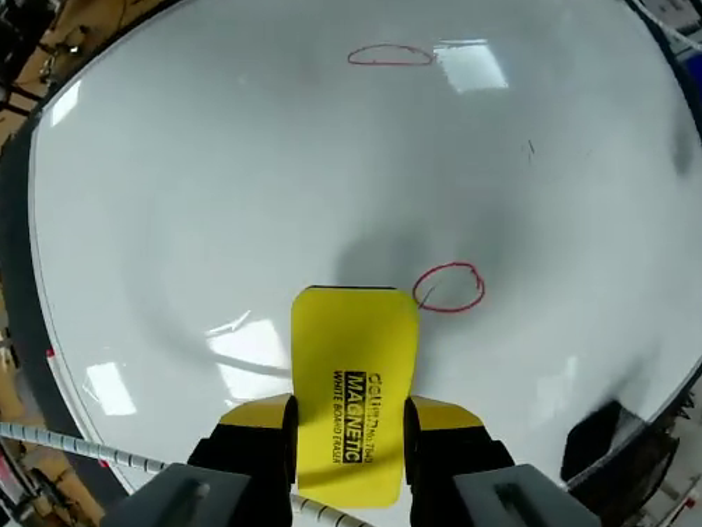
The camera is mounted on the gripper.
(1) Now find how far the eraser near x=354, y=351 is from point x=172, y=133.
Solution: 0.19 m.
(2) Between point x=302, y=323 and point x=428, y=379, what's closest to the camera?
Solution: Point x=302, y=323.
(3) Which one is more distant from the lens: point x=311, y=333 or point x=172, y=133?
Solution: Point x=172, y=133.
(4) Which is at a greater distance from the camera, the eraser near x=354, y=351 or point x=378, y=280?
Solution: Point x=378, y=280.
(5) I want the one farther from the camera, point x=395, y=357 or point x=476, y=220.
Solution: Point x=476, y=220.
